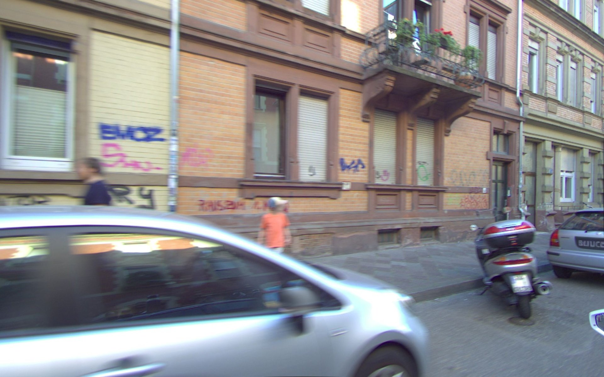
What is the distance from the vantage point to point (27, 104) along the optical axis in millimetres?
4588

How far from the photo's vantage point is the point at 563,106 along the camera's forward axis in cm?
1306

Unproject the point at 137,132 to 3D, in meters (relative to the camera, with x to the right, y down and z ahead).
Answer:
(-2.67, -0.89, 4.95)

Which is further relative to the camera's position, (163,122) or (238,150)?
(238,150)

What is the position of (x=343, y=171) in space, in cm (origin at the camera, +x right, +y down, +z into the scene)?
(90, -42, 706)

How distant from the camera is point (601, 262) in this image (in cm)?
524

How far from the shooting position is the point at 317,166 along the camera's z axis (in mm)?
6920

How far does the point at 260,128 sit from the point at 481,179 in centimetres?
748

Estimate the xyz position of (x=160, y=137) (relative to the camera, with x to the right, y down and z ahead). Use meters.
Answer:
(-2.38, -0.85, 5.12)

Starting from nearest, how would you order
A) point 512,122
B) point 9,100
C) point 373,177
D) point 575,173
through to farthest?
point 9,100 < point 373,177 < point 512,122 < point 575,173

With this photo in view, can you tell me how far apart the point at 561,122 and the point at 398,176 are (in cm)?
949

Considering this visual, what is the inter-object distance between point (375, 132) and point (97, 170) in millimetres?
6120

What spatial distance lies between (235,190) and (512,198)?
10.1 m

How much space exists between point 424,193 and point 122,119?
7.35 m

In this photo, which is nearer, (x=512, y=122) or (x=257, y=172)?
(x=257, y=172)

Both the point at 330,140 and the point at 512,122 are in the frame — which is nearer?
the point at 330,140

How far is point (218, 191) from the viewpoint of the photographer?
563 centimetres

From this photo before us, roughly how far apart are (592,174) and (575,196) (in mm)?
2296

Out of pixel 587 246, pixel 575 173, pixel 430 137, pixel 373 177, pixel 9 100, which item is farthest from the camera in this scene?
pixel 575 173

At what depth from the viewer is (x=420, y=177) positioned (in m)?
8.75

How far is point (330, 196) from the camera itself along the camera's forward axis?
691 centimetres

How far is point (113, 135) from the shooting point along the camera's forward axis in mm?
4810

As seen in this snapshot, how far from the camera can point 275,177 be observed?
618 cm
